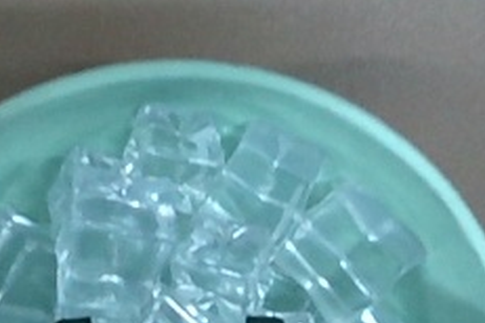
From the camera, how far is the ice @ column 349, row 252? Round it.
Answer:
18 centimeters
Give your best guess for how wide the ice @ column 349, row 252 is. Round it.
Answer:
3 centimeters
